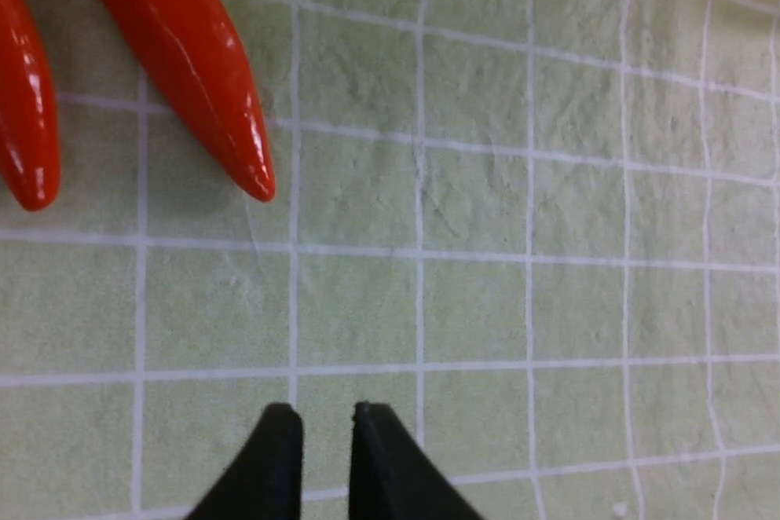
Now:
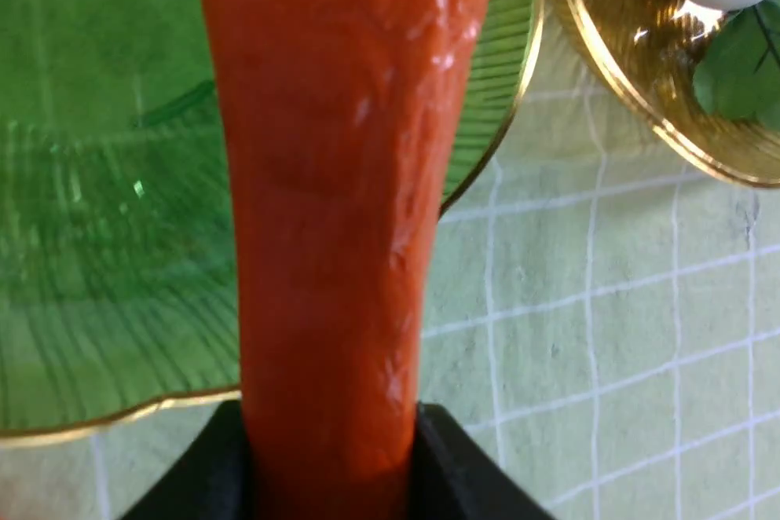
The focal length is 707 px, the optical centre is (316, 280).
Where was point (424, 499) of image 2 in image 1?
on the gripper
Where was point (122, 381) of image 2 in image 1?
out of view
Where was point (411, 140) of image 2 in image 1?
out of view
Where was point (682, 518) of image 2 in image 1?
out of view
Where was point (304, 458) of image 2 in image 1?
out of view
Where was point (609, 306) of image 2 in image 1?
[719, 105]
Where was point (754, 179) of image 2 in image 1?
out of view
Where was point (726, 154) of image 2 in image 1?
out of view
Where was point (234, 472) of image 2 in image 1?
on the gripper
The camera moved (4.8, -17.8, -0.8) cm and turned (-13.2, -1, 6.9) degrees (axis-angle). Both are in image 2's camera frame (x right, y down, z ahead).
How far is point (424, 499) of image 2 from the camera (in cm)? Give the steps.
Same point in image 1: it moves with the camera, so can't triangulate
Estimated depth ≈ 9.7 cm
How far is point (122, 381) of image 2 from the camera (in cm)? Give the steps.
Same point in image 1: out of view, so can't triangulate
Estimated depth ≈ 18.6 cm
